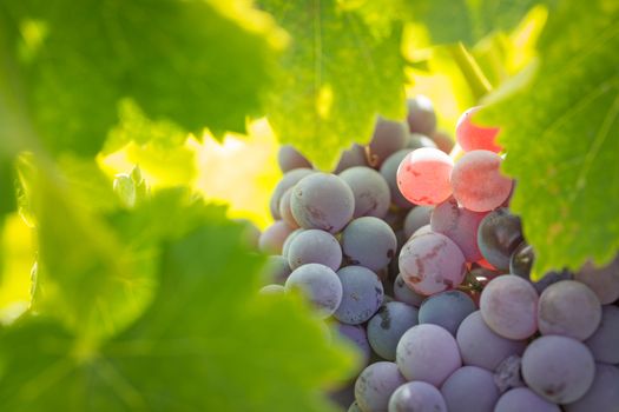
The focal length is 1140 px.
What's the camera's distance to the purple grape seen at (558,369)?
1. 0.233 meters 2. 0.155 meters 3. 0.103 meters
1. 0.233 meters
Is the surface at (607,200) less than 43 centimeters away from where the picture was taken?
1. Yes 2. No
1. Yes
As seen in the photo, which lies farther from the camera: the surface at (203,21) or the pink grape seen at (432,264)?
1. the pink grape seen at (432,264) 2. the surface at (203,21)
1. the pink grape seen at (432,264)
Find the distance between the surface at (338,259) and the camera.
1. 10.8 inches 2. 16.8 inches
1. 10.8 inches
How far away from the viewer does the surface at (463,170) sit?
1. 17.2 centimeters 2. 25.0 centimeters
2. 25.0 centimeters
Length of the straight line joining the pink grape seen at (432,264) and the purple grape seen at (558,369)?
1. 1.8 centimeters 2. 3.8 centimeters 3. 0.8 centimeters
2. 3.8 centimeters
